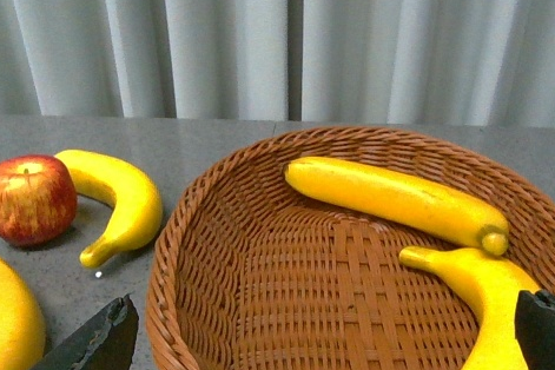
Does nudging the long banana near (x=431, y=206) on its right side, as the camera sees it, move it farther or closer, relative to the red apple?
closer
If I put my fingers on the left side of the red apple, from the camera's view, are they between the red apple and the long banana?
no
